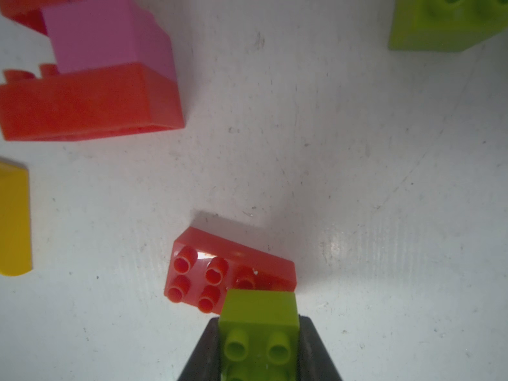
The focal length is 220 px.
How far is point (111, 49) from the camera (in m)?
0.076
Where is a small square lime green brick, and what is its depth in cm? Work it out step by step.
Pixel: (259, 318)
Edge pixels: (220, 338), (298, 338)
Size in pixels = 298 - 220 = 78 px
Real size ≈ 2.9 cm
Distance = focal length × real size / size in pixels = 220 × 2.9 / 78 = 8.2 cm
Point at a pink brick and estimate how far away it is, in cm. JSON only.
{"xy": [102, 33], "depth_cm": 7.5}
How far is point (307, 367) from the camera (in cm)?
6.8
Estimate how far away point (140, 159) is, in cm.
11.3
